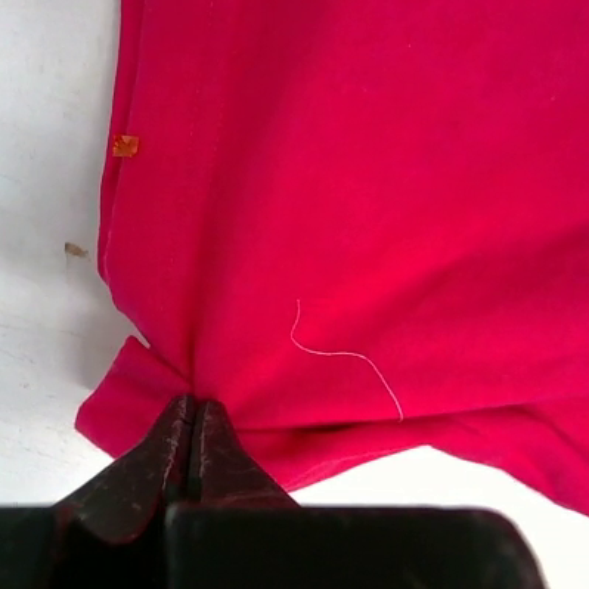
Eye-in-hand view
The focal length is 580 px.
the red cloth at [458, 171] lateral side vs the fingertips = right
